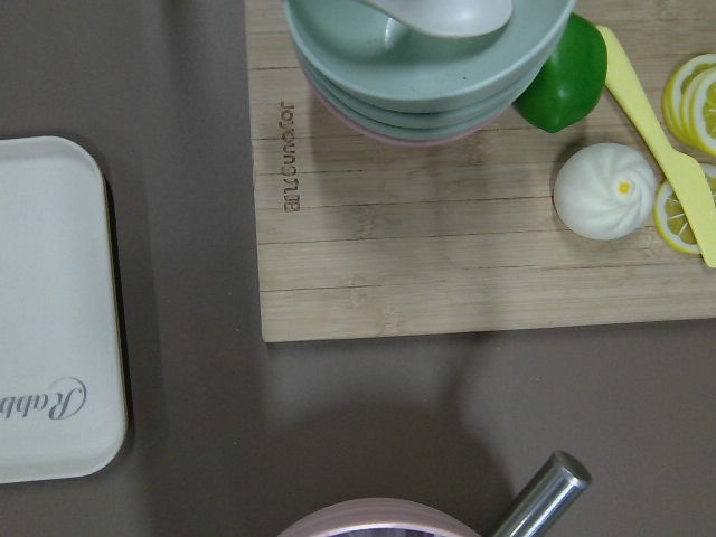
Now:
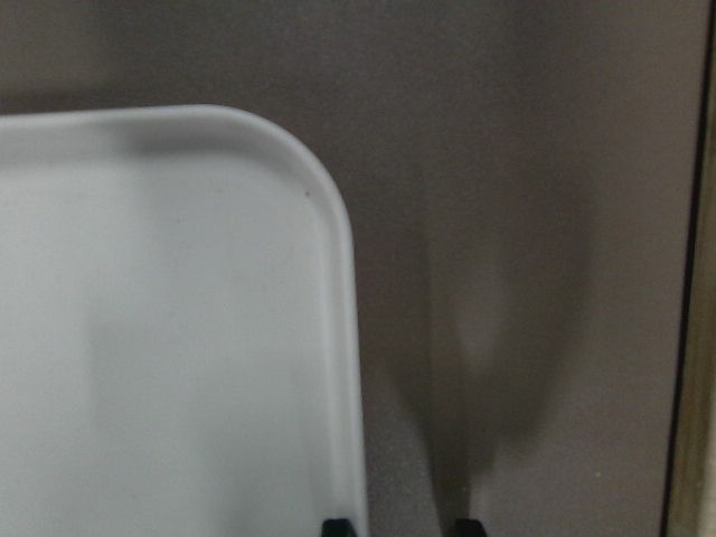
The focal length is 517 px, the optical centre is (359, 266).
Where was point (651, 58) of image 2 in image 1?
[231, 113]
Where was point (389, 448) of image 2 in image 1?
[134, 280]
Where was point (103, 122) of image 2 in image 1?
[14, 144]
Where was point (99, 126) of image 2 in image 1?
[13, 146]
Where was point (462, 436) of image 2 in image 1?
[166, 275]
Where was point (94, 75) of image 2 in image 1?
[14, 128]
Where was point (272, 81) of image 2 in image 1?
[81, 128]
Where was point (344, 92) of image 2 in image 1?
[108, 131]
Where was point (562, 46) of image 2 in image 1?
[194, 110]
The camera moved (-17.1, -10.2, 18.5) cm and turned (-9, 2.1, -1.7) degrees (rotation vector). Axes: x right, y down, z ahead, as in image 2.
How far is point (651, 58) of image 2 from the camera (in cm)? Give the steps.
In image 1: (231, 113)
Lens distortion: small
Corrected for the turn = (231, 113) rotated by (9, -2.1, 1.7) degrees = (208, 13)
Disparity in x = 208 − 651 = -443 px
Pixels from centre = 208 − 359 = -151 px
Depth = (focal length × move right − pixels from centre × move ahead) ÷ disparity = (517 × (-17.1) − (-151) × 18.5) ÷ (-443) = (-8840.7 − (-2793.5)) ÷ (-443) = -6047.2 ÷ (-443) = 13.7 cm
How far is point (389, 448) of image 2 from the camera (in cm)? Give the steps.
In image 1: (134, 280)
Lens distortion: small
Corrected for the turn = (134, 280) rotated by (9, -2.1, 1.7) degrees = (110, 191)
Disparity in x = 110 − 389 = -279 px
Pixels from centre = 110 − 359 = -249 px
Depth = (focal length × move right − pixels from centre × move ahead) ÷ disparity = (517 × (-17.1) − (-249) × 18.5) ÷ (-279) = (-8840.7 − (-4606.5)) ÷ (-279) = -4234.2 ÷ (-279) = 15.2 cm
